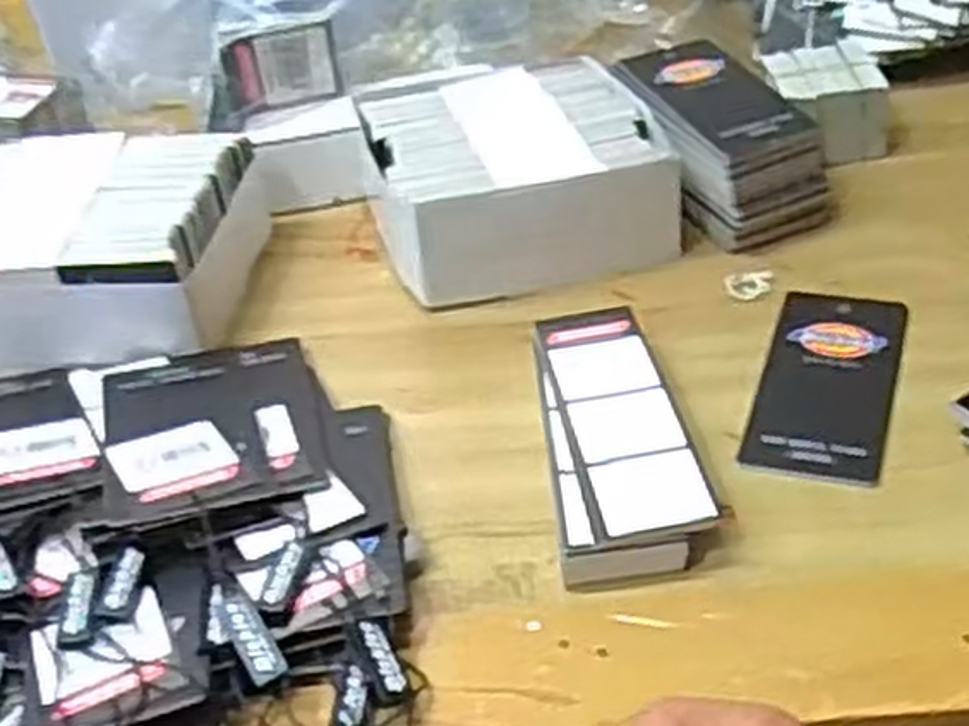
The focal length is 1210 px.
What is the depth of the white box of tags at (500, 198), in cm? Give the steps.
Edge pixels: (373, 217), (675, 152)
True size ~ 13.8 cm
Size in pixels = sqrt((675 - 373)**2 + (217 - 152)**2) = 309 px
Depth = focal length * true size / size in pixels = 1210 * 13.8 / 309 = 54.0 cm
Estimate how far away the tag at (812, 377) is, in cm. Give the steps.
Edge pixels: (840, 295), (807, 476)
True size ~ 6.9 cm
Size in pixels = sqrt((840 - 807)**2 + (476 - 295)**2) = 184 px
Depth = focal length * true size / size in pixels = 1210 * 6.9 / 184 = 45.4 cm
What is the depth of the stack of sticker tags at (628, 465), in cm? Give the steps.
Edge pixels: (608, 308), (647, 577)
True size ~ 9.4 cm
Size in pixels = sqrt((647 - 608)**2 + (577 - 308)**2) = 272 px
Depth = focal length * true size / size in pixels = 1210 * 9.4 / 272 = 41.8 cm
